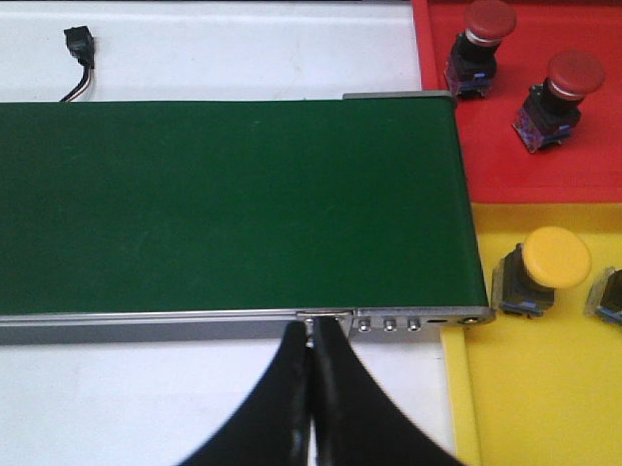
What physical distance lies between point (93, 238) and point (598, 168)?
14.65 inches

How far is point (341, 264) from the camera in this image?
11.37 inches

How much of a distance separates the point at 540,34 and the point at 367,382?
46.3cm

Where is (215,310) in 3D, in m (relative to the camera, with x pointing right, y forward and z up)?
(-0.054, 0.278, -0.044)

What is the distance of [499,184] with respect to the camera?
1.259 feet

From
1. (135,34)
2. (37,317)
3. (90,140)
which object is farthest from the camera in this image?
(135,34)

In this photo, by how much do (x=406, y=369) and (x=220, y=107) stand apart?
0.712ft

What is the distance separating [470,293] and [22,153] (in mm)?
292

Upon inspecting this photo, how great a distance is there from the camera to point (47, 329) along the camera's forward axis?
0.291 meters

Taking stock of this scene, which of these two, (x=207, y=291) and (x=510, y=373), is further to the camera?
(x=510, y=373)

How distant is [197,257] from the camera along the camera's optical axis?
0.290 meters

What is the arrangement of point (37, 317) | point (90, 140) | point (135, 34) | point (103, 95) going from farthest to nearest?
1. point (135, 34)
2. point (103, 95)
3. point (90, 140)
4. point (37, 317)

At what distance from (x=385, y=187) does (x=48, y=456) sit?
0.269 meters

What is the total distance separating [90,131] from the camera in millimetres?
325

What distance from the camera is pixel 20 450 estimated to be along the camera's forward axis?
1.021 ft

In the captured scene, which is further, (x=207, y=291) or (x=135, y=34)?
(x=135, y=34)

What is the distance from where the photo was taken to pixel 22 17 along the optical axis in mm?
461

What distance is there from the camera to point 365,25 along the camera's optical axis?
457 mm

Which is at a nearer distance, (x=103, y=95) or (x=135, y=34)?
(x=103, y=95)

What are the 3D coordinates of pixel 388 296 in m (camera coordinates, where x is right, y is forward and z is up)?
(0.044, 0.281, -0.036)

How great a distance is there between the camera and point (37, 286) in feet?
0.928

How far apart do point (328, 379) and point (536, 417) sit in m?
0.284

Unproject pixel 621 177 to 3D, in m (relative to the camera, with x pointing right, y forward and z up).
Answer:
(0.242, 0.386, 0.044)
